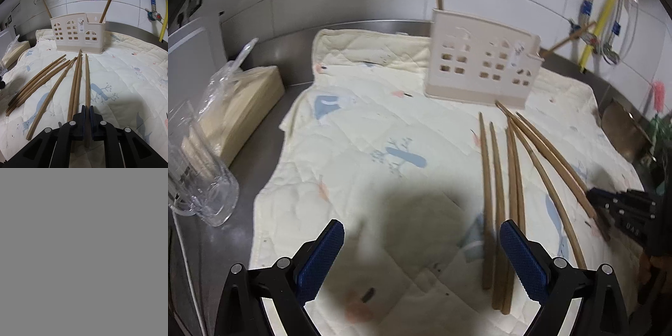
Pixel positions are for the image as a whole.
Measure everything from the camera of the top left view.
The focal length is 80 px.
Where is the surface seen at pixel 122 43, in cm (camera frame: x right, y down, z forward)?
(15.8, -17.2, 27.1)

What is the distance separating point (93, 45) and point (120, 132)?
9.64 inches

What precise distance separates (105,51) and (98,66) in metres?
0.102

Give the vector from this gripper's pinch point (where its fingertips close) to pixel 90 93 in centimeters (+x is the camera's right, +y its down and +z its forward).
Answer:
(0.7, -2.5, 2.3)

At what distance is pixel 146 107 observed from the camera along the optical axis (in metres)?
0.116

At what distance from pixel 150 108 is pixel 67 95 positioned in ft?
0.554

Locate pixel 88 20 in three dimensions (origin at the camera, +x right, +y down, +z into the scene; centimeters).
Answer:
(1.5, -22.5, 21.7)

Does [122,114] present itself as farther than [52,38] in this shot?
No

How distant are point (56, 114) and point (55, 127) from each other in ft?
0.078

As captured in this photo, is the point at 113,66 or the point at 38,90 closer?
the point at 38,90

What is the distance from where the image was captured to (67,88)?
0.528 ft

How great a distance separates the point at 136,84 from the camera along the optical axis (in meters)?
0.157

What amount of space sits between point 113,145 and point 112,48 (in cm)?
31.8

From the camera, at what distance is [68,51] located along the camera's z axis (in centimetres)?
28.0

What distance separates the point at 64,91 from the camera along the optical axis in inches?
6.13

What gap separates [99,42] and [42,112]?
24.2 cm

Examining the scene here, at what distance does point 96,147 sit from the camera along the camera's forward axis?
85mm

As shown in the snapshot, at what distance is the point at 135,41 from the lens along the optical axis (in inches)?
9.67

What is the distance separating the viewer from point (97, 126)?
73mm

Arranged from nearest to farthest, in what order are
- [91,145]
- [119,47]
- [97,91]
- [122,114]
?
1. [91,145]
2. [122,114]
3. [97,91]
4. [119,47]

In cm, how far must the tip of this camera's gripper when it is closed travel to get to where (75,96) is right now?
3.1

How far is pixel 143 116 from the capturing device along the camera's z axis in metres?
0.106

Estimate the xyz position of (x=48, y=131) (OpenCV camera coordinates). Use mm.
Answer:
(-35, 45, 61)

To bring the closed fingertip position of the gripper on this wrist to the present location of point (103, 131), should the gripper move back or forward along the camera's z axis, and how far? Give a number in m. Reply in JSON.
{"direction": "back", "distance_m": 0.061}

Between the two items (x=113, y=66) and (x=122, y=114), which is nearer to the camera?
(x=122, y=114)

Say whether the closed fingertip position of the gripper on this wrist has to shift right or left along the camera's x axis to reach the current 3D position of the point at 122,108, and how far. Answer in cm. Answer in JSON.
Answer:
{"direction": "right", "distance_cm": 6.3}

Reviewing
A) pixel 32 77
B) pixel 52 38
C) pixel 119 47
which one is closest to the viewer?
pixel 32 77
